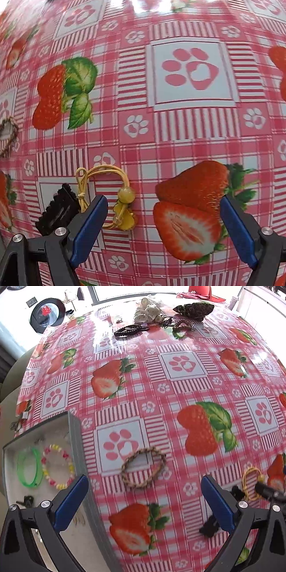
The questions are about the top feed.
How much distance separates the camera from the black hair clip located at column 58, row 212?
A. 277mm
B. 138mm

B

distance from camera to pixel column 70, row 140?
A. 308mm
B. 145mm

B

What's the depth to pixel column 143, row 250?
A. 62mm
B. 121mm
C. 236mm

B

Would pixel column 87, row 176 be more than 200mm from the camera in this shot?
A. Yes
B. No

B

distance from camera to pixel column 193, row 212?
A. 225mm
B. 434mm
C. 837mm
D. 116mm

D

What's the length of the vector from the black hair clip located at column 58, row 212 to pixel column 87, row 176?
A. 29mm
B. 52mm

B

